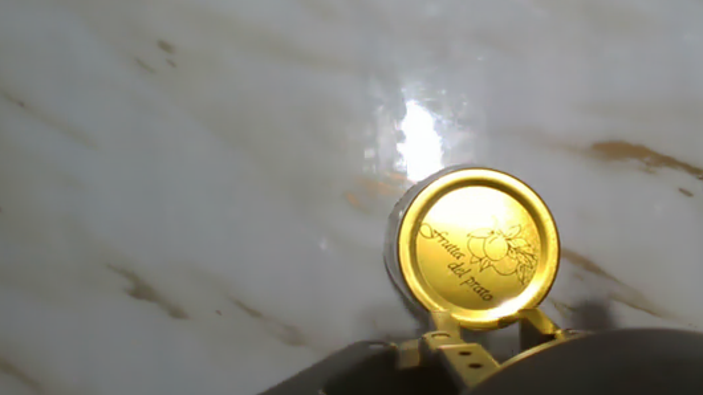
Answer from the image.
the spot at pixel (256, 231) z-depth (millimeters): 356
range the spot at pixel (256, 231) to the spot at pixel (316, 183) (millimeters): 45
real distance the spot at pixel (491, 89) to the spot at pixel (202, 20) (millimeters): 178
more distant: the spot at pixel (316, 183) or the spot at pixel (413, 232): spot at pixel (316, 183)
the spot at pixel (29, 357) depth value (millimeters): 361
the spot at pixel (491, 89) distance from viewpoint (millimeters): 349
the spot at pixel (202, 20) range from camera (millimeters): 365
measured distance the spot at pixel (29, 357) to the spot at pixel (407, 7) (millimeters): 302
